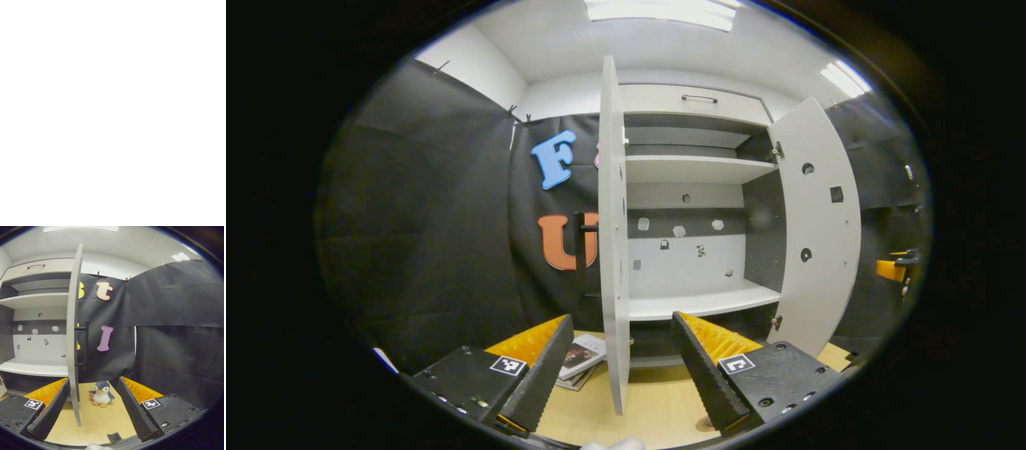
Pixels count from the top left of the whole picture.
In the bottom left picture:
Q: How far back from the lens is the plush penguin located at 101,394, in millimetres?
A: 584 millimetres from the camera.
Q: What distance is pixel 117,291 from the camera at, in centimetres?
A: 107.7 centimetres from the camera.
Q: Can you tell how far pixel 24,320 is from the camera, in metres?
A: Close to 0.516 metres.
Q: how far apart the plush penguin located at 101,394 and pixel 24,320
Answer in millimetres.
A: I'd say 828 millimetres.
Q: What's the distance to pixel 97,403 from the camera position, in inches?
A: 23.5 inches.
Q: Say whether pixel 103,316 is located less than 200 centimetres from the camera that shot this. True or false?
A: true
